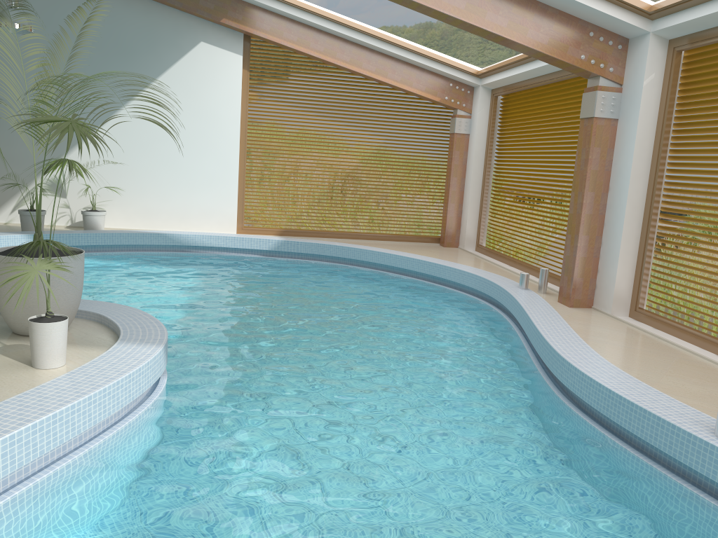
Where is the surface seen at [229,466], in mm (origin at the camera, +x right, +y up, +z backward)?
(-742, -1132, -3568)

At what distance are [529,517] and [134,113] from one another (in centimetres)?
1012

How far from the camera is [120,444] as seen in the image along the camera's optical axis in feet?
12.3

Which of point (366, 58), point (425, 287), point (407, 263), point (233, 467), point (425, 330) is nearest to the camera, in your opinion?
point (233, 467)

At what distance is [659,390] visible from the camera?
15.1ft

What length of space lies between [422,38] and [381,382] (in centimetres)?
1452

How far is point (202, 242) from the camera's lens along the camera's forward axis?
35.9ft

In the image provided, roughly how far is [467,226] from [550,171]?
8.23ft

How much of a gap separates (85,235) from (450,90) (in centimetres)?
694

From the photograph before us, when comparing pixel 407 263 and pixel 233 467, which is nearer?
pixel 233 467

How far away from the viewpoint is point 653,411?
3.95 meters

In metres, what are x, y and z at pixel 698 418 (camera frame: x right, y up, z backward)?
(2.12, -0.94, -3.89)

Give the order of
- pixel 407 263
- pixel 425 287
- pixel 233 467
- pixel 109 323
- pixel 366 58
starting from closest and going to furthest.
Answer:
pixel 233 467
pixel 109 323
pixel 425 287
pixel 407 263
pixel 366 58

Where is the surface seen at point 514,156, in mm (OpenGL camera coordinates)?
(2715, 1967, -10870)

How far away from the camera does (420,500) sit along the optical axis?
3.34 metres

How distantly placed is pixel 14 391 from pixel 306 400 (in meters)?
1.92

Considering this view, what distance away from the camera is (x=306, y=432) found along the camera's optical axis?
13.4ft

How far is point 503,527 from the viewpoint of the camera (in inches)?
124

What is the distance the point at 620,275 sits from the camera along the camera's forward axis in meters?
6.94

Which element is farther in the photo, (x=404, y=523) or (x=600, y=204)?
(x=600, y=204)

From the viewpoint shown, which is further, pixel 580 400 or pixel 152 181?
pixel 152 181

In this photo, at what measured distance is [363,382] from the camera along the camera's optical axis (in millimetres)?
5092

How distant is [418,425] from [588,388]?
133 centimetres
